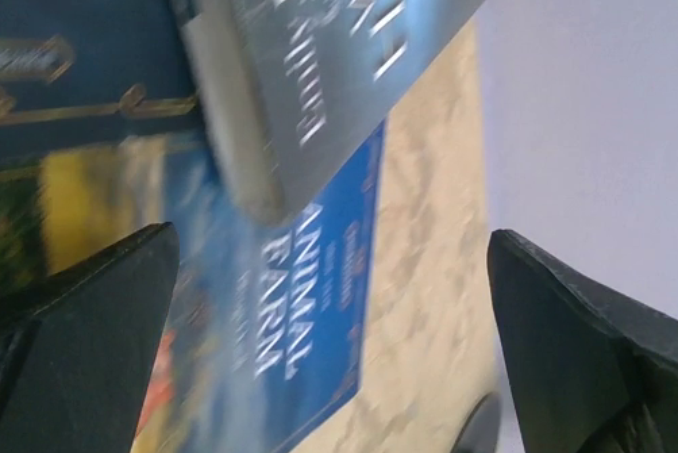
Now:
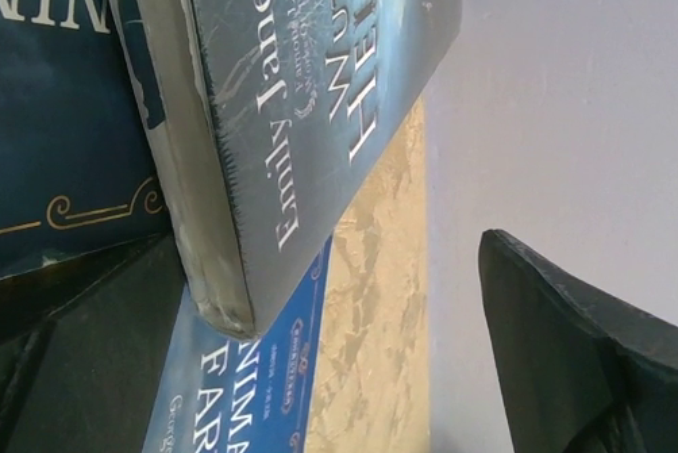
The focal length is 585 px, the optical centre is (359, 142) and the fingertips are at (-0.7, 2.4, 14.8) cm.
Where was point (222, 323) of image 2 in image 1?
[258, 209]
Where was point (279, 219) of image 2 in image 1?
[300, 117]
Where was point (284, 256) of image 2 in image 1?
[307, 153]
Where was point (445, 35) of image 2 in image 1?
out of view
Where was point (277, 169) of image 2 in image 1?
[297, 68]
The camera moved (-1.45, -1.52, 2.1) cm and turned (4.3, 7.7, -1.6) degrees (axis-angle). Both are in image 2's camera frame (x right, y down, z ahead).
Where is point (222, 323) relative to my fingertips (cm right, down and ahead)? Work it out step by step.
Match in image 1: (258, 209)
Lens distortion: small
Without the rotation = (258, 209) rotated by (-4.3, -7.7, 1.6) degrees = (170, 253)
Parallax in y = 253 - 323 = -70 px
Pixels from centre = 253 - 142 = 111 px
Depth = (focal length * move down - pixels from centre * move ahead) / parallax = (585 * (-1.52) - 111 * 2.1) / (-70) = (-889.2 - 233.1) / (-70) = -1122.3 / (-70) = 16.0 cm
Right of the camera = (x - centre x) * depth / focal length = (222 - 359) * 16.0 / 585 = -3.7 cm
Down from the camera = (y - centre y) * depth / focal length = (323 - 142) * 16.0 / 585 = 5.0 cm
Offset = (right, down, depth) - fingertips = (-3.7, 5.0, 16.0) - (-0.7, 2.4, 14.8) = (-3.0, 2.6, 1.2) cm
Between the fingers? no
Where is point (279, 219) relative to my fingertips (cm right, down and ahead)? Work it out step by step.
Match in image 1: (300, 117)
Lens distortion: small
Without the rotation = (300, 117) rotated by (-4.3, -7.7, 1.6) degrees = (219, 158)
Parallax in y = 158 - 219 = -61 px
Pixels from centre = 158 - 142 = 16 px
Depth = (focal length * move down - pixels from centre * move ahead) / parallax = (585 * (-1.52) - 16 * 2.1) / (-61) = (-889.2 - 33.6) / (-61) = -922.8 / (-61) = 15.1 cm
Right of the camera = (x - centre x) * depth / focal length = (279 - 359) * 15.1 / 585 = -2.1 cm
Down from the camera = (y - centre y) * depth / focal length = (219 - 142) * 15.1 / 585 = 2.0 cm
Offset = (right, down, depth) - fingertips = (-2.1, 2.0, 15.1) - (-0.7, 2.4, 14.8) = (-1.4, -0.4, 0.3) cm
Between the fingers? maybe
